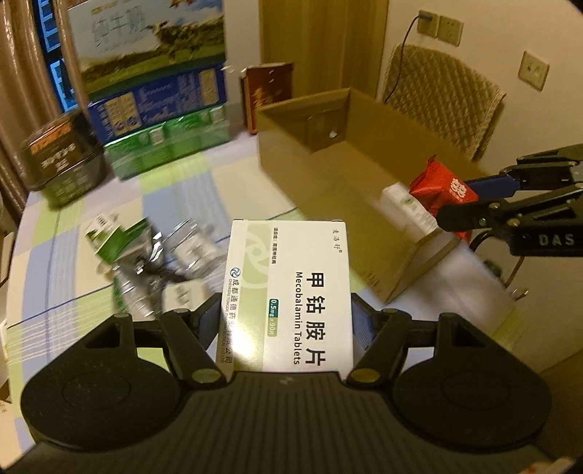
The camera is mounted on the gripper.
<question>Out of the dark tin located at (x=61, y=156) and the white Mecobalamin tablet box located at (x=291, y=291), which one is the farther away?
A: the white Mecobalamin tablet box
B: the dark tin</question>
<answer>B: the dark tin</answer>
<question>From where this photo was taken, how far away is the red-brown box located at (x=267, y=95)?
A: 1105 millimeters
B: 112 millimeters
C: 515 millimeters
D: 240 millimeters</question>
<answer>C: 515 millimeters</answer>
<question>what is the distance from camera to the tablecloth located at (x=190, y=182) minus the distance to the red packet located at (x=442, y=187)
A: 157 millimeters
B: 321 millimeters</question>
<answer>B: 321 millimeters</answer>
